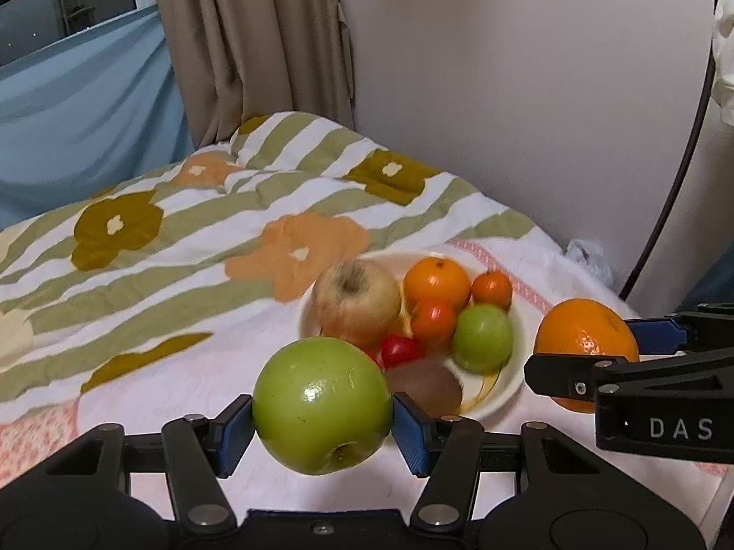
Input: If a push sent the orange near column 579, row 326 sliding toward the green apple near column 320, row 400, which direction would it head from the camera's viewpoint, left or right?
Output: Left.
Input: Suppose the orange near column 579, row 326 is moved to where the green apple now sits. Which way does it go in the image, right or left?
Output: Left.
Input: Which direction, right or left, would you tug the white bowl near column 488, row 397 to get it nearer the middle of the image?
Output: Left.
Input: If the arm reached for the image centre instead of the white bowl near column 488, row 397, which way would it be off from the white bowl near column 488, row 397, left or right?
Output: Left.
